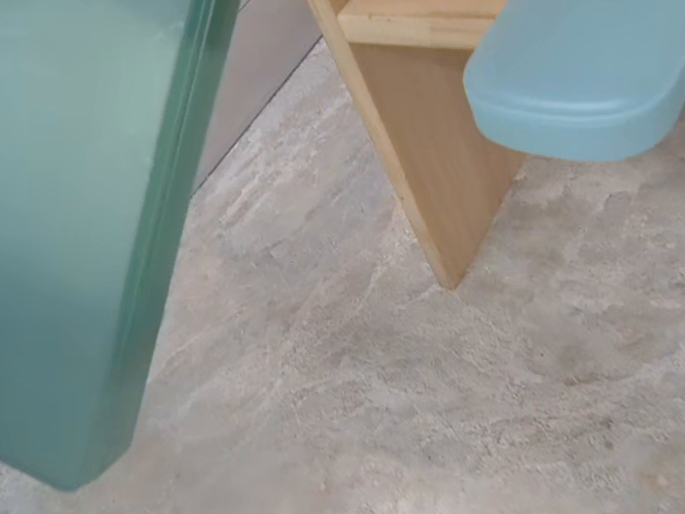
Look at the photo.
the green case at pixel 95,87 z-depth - 7.8 in
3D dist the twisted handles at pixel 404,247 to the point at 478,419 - Not found
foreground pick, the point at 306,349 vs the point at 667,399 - The point at 667,399
